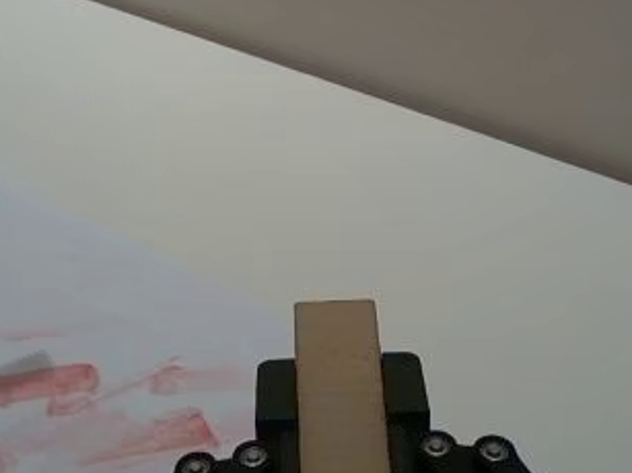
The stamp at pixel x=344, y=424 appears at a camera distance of six inches.
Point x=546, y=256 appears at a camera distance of thirteen inches.
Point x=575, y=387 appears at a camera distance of twelve inches.
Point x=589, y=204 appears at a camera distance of fourteen inches.
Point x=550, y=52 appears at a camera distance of fourteen inches.
